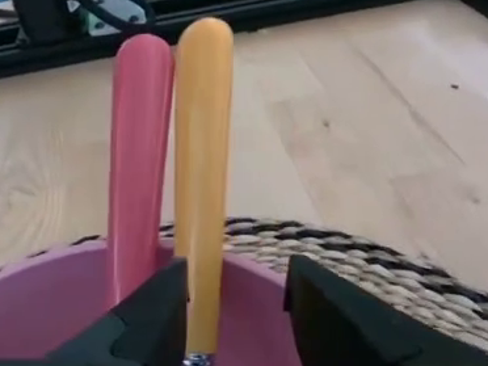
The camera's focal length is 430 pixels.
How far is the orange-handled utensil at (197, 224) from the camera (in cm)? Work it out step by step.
Physical span ≈ 1.4 cm
Edges: (175, 224), (223, 224)
Span in pixels = 223 - 175 = 48 px
Depth = focal length · physical span / span in pixels = 430 · 1.4 / 48 = 12.5 cm
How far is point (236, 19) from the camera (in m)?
0.373
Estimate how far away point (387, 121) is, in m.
0.275
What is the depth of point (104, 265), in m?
0.136
